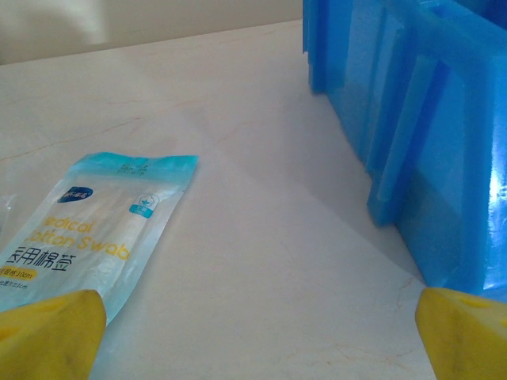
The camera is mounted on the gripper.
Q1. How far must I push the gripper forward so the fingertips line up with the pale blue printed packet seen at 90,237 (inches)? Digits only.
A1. 3.0

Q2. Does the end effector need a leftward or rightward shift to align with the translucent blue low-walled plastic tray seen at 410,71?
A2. right

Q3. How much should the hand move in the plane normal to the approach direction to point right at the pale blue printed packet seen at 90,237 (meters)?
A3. 0.095 left and 0.029 down

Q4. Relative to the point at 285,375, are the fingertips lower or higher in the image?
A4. higher

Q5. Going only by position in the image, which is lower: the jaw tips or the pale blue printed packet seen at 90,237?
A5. the jaw tips

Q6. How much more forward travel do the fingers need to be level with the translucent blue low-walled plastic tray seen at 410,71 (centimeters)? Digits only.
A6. 4.8

